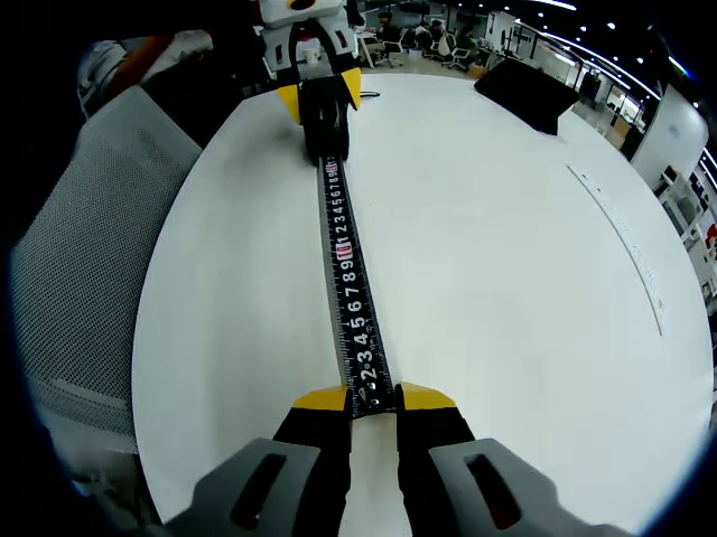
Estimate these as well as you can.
<question>Could you tell me how far apart pixel column 416, row 252 and pixel column 275, row 305 really are?</question>
<answer>4.2 inches.</answer>
<question>Could you tell me how far apart pixel column 529, row 256 and pixel column 493, row 140 really are?</question>
<answer>8.0 inches.</answer>
<question>Could you tell me how far apart pixel column 312, row 258 and pixel column 305, row 323 really are?</question>
<answer>1.9 inches.</answer>
<question>What's the range from the camera to pixel column 493, row 140?</question>
<answer>10.3 inches.</answer>
<question>Is pixel column 416, row 252 nearer the camera than pixel column 193, row 189, or is it the reverse?</question>
<answer>Pixel column 416, row 252.</answer>
<question>Depth reading at pixel column 529, row 256?</question>
<answer>6.6 inches.</answer>
<question>how far away is pixel column 305, row 323 from the camera in this shot</question>
<answer>5.7 inches.</answer>
<question>Range to pixel column 275, row 305?</question>
<answer>6.0 inches.</answer>
